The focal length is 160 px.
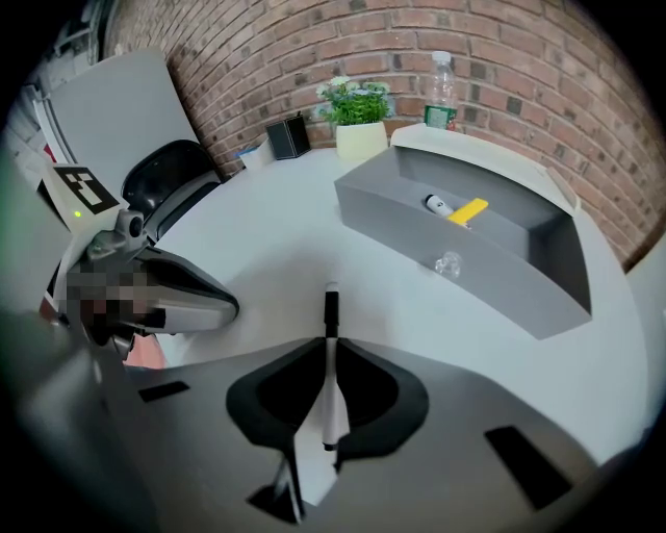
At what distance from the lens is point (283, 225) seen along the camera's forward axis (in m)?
0.21

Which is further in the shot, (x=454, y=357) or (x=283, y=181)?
(x=283, y=181)

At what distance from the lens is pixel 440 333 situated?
10.0 centimetres

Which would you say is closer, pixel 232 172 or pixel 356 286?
pixel 356 286

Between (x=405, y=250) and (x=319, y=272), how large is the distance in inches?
3.37

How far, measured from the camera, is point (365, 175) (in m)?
0.16

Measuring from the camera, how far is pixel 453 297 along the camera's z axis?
0.11 m

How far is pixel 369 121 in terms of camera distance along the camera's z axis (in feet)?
0.91

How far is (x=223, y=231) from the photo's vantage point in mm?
246

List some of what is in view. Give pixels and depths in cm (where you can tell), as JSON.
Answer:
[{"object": "open grey box", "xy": [541, 281]}, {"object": "water bottle", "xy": [441, 89]}, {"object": "white marker pen", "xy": [330, 312], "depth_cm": 12.2}, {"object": "potted plant", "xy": [359, 109]}, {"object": "white table", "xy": [271, 229], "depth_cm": 21.5}, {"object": "black holder", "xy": [287, 135], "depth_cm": 36.6}]

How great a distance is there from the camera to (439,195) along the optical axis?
0.18m

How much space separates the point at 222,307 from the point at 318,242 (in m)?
0.12

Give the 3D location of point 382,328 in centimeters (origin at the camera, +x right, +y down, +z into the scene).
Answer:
(3.7, 5.0, 11.3)

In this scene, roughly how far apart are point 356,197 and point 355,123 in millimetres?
283

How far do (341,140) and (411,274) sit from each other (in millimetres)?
347

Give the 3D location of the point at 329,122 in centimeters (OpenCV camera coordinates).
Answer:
(-1.5, -42.3, 37.7)

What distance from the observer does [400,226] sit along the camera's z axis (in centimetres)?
12.6

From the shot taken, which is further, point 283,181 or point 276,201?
point 283,181
